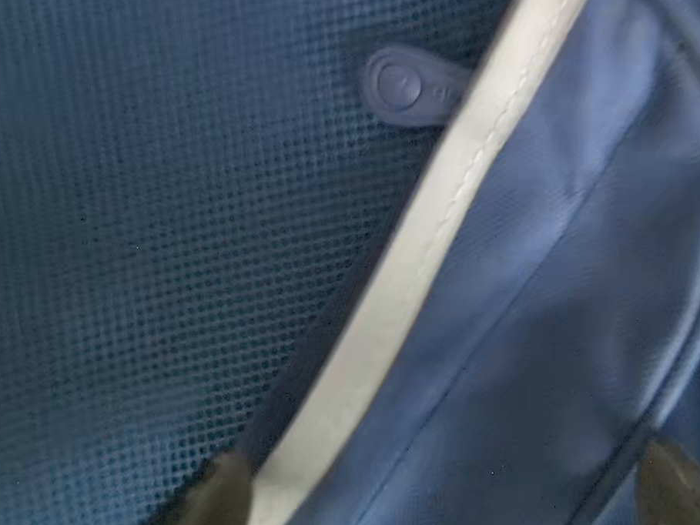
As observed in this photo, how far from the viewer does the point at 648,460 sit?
95 mm

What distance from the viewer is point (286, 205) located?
0.343 feet

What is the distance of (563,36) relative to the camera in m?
0.080

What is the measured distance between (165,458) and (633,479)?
0.094m

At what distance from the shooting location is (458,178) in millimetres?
94

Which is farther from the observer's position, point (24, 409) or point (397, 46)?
point (24, 409)

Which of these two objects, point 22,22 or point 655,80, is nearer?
point 655,80

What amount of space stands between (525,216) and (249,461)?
0.069 meters

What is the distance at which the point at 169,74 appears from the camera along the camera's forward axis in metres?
0.105

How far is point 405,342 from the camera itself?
103 mm

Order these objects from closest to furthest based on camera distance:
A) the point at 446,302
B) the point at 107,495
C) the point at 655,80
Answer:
the point at 655,80, the point at 446,302, the point at 107,495

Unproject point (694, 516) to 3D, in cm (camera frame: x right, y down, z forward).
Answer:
(5.6, 3.8, 8.0)

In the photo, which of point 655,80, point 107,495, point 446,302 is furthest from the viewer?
point 107,495

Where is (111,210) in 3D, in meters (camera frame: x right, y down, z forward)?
(-0.046, -0.011, 0.113)

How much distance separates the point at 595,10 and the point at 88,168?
3.98 inches

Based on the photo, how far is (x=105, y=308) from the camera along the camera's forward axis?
11.5 centimetres

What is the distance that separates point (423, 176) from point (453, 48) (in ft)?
0.075

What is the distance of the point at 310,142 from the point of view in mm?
101

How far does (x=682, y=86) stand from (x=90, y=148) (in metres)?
0.113

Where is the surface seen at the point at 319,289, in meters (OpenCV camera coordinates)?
(-0.005, 0.004, 0.106)

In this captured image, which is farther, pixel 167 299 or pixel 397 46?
pixel 167 299

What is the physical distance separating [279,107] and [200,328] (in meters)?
0.044

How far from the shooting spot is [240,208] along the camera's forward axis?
10.6cm
